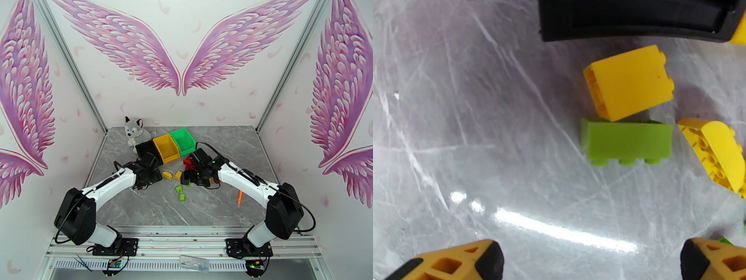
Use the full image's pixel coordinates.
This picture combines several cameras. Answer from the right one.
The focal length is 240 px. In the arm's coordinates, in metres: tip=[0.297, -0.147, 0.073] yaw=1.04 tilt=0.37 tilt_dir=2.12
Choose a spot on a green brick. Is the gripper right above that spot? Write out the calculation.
Green brick: at (627, 141)
Going straight down, the gripper lands at: (577, 193)
Error right in the image ≈ 0.023 m
Error up in the image ≈ 0.040 m
Image right, in the arm's axes = (cos(yaw), sin(yaw)) = (cos(1.04), sin(1.04)) = (0.506, 0.862)
Image up, in the arm's axes = (-sin(yaw), cos(yaw)) = (-0.862, 0.506)
Move = error right × image right + error up × image up = 0.023 × (0.506, 0.862) + 0.040 × (-0.862, 0.506) = (-0.023, 0.040) m
Goal = tip + move = (0.297, -0.147) + (-0.023, 0.040) = (0.274, -0.107) m
Length of the move = √((-0.023)² + 0.040²) = 0.046 m
Lined up (within 0.02 m)? 0.046 ≥ 0.02, so no
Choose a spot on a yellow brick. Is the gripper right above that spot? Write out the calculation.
Yellow brick: at (628, 82)
Going straight down, the gripper lands at: (577, 193)
Error right in the image ≈ 0.023 m
Error up in the image ≈ 0.071 m
Image right, in the arm's axes = (cos(yaw), sin(yaw)) = (cos(1.04), sin(1.04)) = (0.506, 0.862)
Image up, in the arm's axes = (-sin(yaw), cos(yaw)) = (-0.862, 0.506)
Move = error right × image right + error up × image up = 0.023 × (0.506, 0.862) + 0.071 × (-0.862, 0.506) = (-0.050, 0.056) m
Goal = tip + move = (0.297, -0.147) + (-0.050, 0.056) = (0.247, -0.091) m
Length of the move = √((-0.050)² + 0.056²) = 0.075 m
Lined up (within 0.02 m)? 0.075 ≥ 0.02, so no
